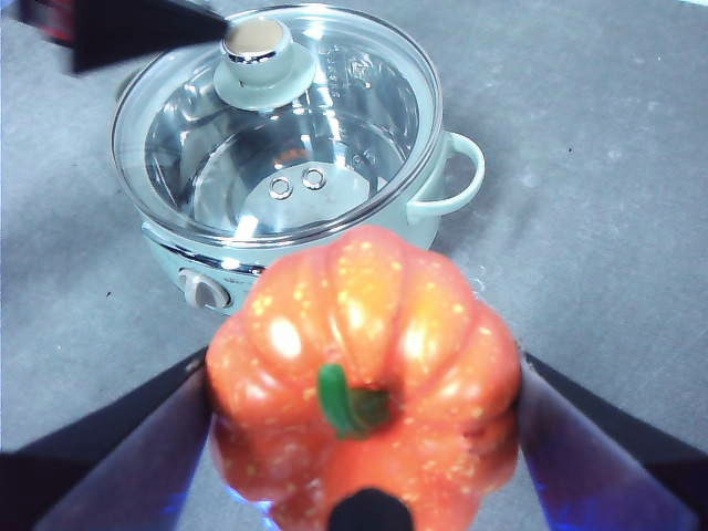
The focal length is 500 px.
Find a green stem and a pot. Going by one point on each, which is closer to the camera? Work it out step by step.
Green stem: pixel (351, 405), depth ≈ 9.4 cm
Pot: pixel (443, 177), depth ≈ 36.9 cm
Depths: 9.4 < 36.9
Closer to the camera: green stem
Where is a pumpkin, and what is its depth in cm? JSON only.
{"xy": [365, 364], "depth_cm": 9.6}
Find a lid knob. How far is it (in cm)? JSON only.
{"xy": [258, 50], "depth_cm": 31.4}
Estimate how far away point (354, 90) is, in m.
0.445
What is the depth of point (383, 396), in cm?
9.7
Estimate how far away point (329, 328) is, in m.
0.098
